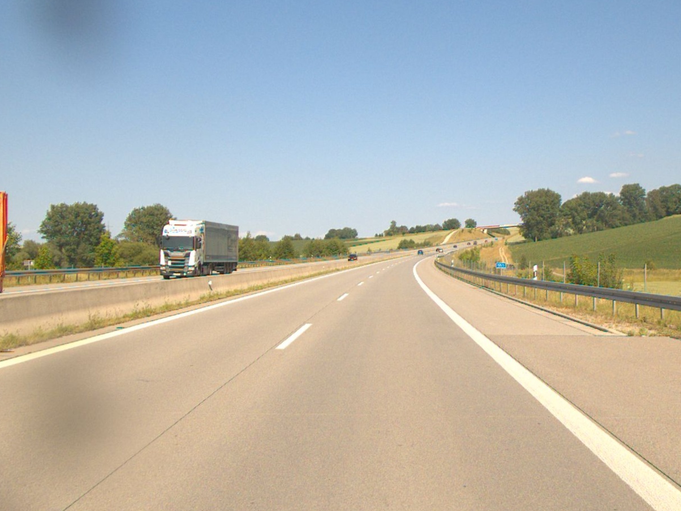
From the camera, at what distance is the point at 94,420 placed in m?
8.95

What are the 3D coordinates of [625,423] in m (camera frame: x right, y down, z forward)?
(2.75, 1.54, 8.66)

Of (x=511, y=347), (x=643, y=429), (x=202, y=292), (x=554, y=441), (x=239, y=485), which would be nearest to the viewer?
(x=239, y=485)

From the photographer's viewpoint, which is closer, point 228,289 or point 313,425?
point 313,425

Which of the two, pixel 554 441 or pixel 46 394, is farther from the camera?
pixel 46 394

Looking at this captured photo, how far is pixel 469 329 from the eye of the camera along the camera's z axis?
66.4 ft

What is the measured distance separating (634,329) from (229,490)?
51.9ft

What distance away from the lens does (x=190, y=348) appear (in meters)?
15.9

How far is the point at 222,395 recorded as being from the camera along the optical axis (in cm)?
1043

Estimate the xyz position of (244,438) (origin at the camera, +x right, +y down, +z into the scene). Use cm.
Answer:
(-82, 150, 795)

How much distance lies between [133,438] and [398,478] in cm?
263

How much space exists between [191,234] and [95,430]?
188ft

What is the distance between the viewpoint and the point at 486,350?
52.0 ft

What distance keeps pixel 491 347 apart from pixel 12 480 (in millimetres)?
11003

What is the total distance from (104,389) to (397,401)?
11.7 feet

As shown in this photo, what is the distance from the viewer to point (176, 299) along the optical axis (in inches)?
1131

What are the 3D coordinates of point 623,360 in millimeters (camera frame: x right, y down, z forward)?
(4492, 1582, 14223)

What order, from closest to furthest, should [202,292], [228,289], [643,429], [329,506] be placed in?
[329,506] < [643,429] < [202,292] < [228,289]

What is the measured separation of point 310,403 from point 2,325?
27.2 feet

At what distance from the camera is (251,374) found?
12.3 m

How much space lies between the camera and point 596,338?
18332 mm

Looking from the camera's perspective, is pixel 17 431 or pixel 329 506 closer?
pixel 329 506

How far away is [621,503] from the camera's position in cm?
581
